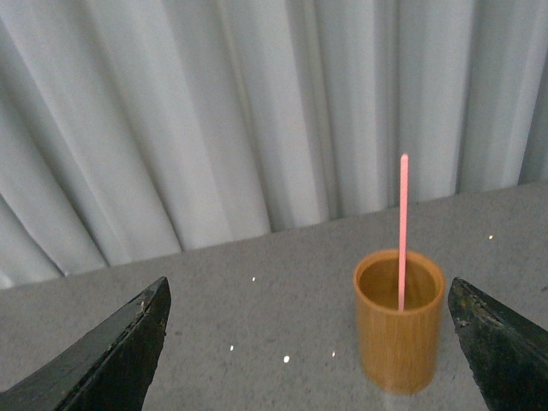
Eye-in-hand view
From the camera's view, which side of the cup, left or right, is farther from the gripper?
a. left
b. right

b.

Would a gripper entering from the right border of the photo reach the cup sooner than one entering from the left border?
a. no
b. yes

b.

